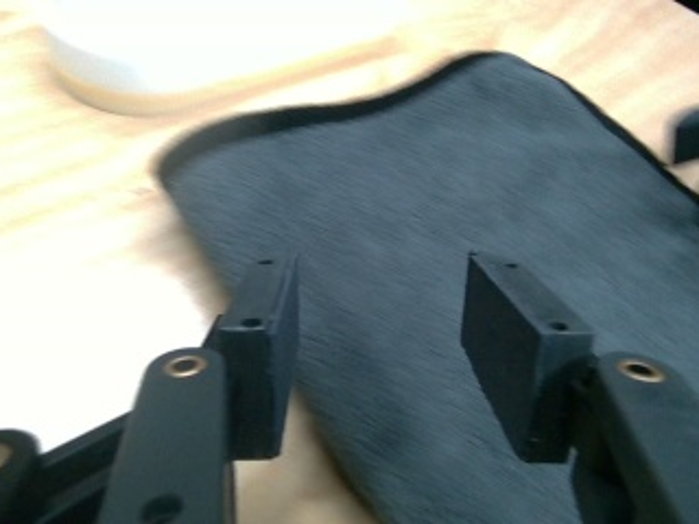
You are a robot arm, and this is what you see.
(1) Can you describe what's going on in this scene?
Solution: A dark two-fingered gripper is open above a dark blue-grey cloth lying on a pale wooden surface. A white rounded object with a tan lower edge sits at the top left, and bright light washes out part of the table on the left.
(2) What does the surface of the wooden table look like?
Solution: Pale with light wood grain
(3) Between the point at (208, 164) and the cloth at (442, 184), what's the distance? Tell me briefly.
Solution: Just about 8.6 centimetres.
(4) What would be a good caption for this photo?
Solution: An open gripper hovers over a dark cloth on a light wooden table.
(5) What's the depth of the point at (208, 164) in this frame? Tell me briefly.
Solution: The camera is 15.3 centimetres from the point at (208, 164).
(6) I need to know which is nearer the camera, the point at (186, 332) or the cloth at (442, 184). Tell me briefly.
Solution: The point at (186, 332), by the look of it.
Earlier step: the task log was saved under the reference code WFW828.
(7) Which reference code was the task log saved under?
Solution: WFW828
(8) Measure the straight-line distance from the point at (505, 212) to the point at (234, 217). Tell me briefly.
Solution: Roughly 10.2 centimetres in a straight line.
